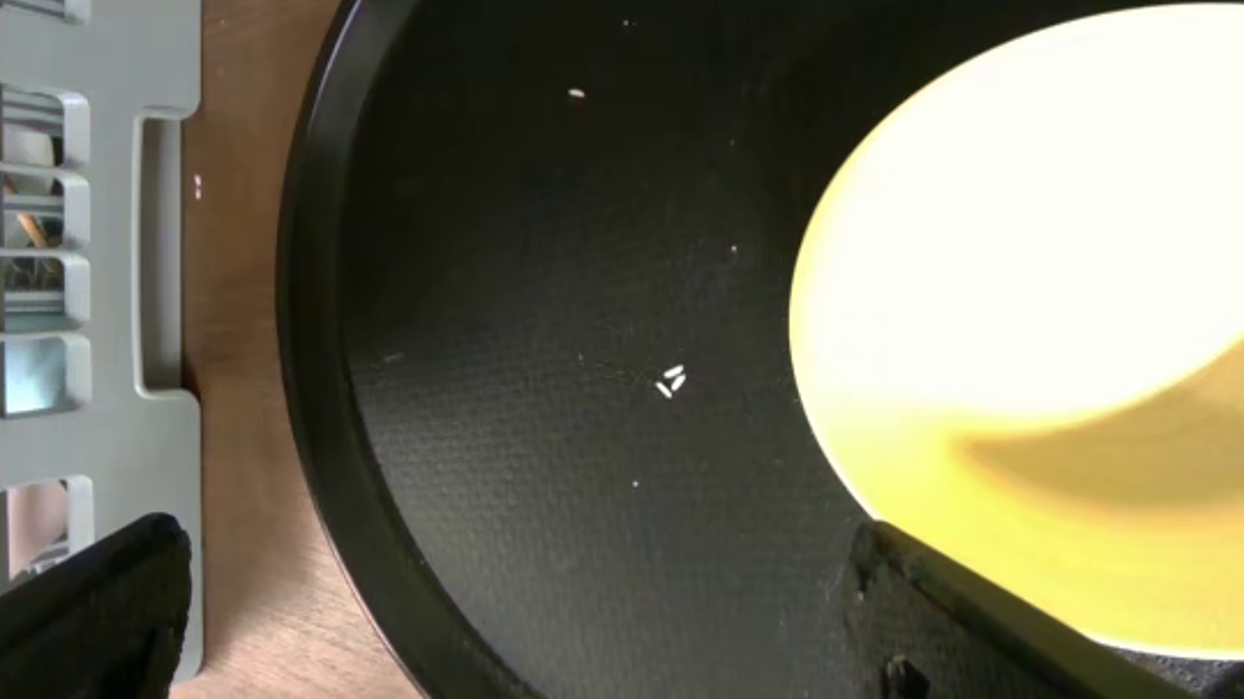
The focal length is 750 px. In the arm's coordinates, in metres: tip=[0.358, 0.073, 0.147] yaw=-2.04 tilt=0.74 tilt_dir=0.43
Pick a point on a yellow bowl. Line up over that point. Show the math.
Yellow bowl: pixel (1023, 287)
Spot straight below the gripper: (819, 406)
Gap right in the picture ≈ 0.050 m
Gap up in the picture ≈ 0.034 m
Picture right, in the arm's axes = (cos(yaw), sin(yaw)) = (cos(-2.04), sin(-2.04)) = (-0.452, -0.892)
Picture up, in the arm's axes = (-sin(yaw), cos(yaw)) = (0.892, -0.452)
Move = gap right × picture right + gap up × picture up = 0.050 × (-0.452, -0.892) + 0.034 × (0.892, -0.452) = (0.008, -0.060) m
Target = tip + move = (0.358, 0.073) + (0.008, -0.060) = (0.366, 0.013) m
Length of the move = √(0.008² + (-0.060)²) = 0.061 m
Already lined up (within 0.02 m)? 0.061 ≥ 0.02, so no
